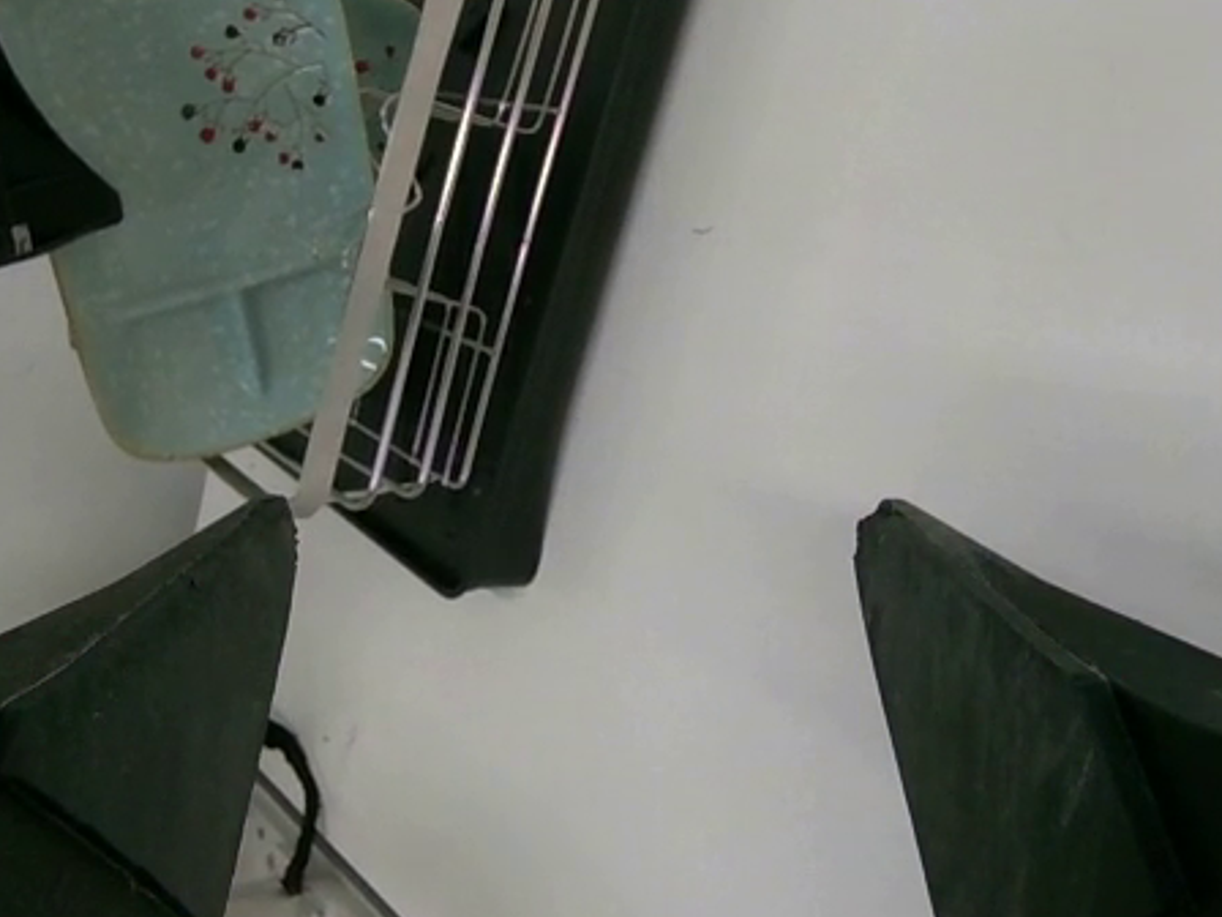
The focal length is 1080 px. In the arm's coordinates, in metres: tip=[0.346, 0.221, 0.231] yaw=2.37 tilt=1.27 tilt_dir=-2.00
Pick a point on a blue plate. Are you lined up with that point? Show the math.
Blue plate: at (184, 50)
Where the gripper would land if lowered vertically: (1185, 585)
Offset right in the image ≈ -0.274 m
Offset up in the image ≈ 0.214 m
Image right, in the arm's axes = (cos(yaw), sin(yaw)) = (cos(2.37), sin(2.37)) = (-0.717, 0.697)
Image up, in the arm's axes = (-sin(yaw), cos(yaw)) = (-0.697, -0.717)
Move = offset right * image right + offset up * image up = -0.274 * (-0.717, 0.697) + 0.214 * (-0.697, -0.717) = (0.047, -0.344) m
New position = tip + move = (0.346, 0.221) + (0.047, -0.344) = (0.393, -0.123) m
Length of the move = sqrt(0.047^2 + (-0.344)^2) = 0.347 m
Lined up (within 0.02 m)? 0.347 >= 0.02, so no
